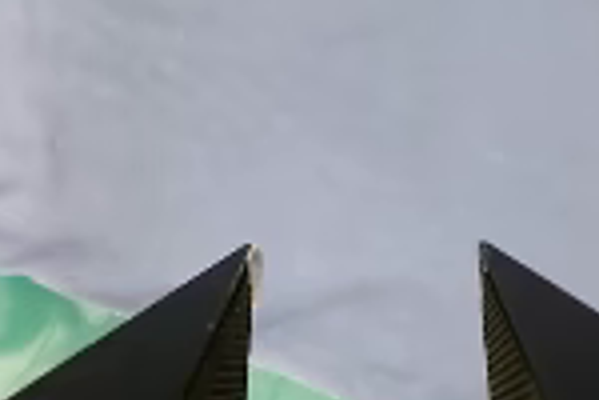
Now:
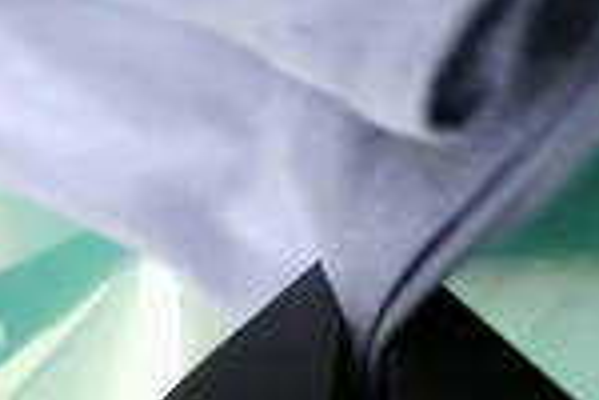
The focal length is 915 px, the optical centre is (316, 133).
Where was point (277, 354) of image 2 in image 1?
on the gripper
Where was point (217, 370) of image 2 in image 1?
on the gripper
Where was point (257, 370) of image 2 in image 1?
on the gripper
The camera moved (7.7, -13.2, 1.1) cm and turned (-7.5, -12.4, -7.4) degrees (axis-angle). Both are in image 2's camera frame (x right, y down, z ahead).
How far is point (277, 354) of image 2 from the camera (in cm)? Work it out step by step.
Same point in image 1: it moves with the camera, so can't triangulate
Estimated depth: about 12.1 cm
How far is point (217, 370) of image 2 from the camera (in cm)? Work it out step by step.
Same point in image 1: it moves with the camera, so can't triangulate
Estimated depth: about 11.7 cm
